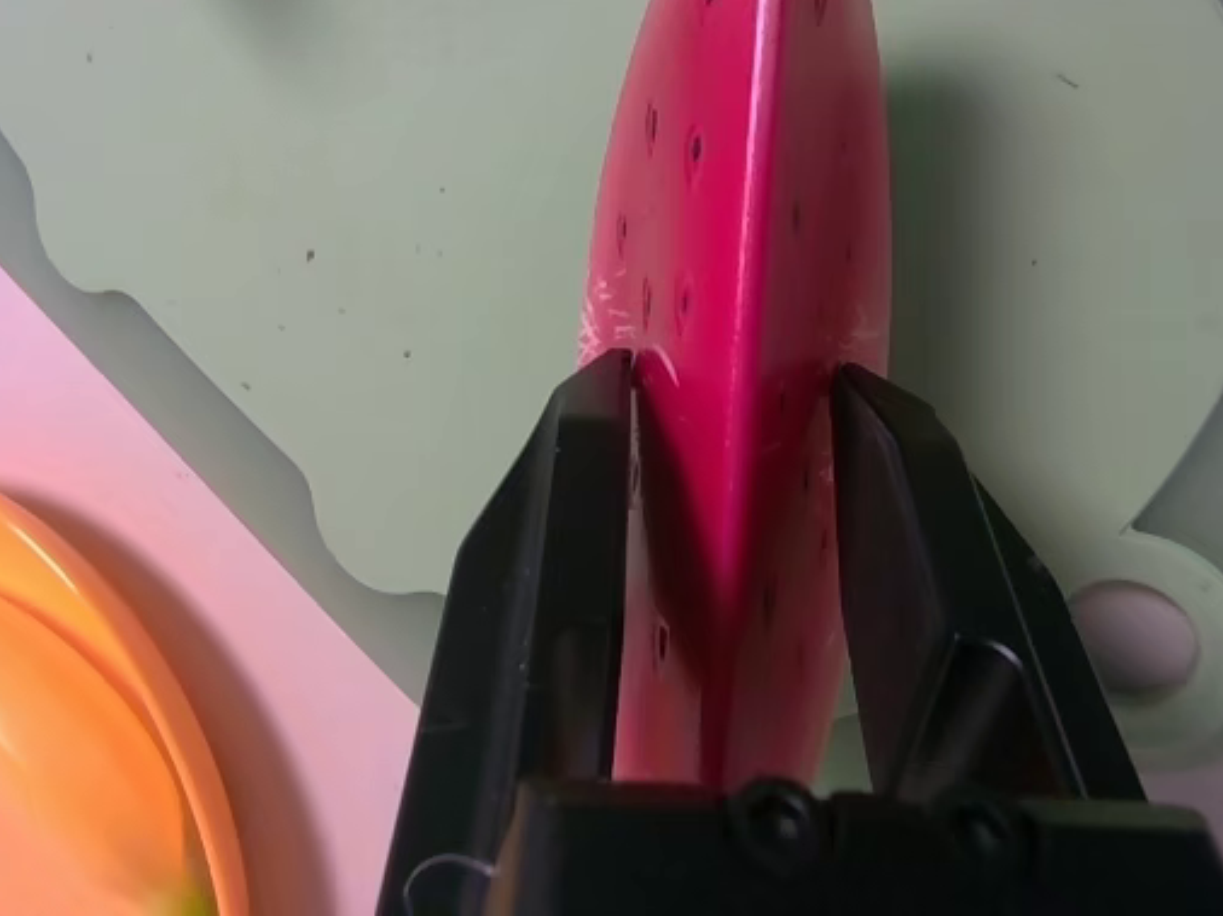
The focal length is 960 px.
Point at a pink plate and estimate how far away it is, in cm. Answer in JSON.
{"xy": [745, 228], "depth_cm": 9.8}
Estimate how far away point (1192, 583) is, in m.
0.147
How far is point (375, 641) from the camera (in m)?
0.213
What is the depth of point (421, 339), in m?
0.197
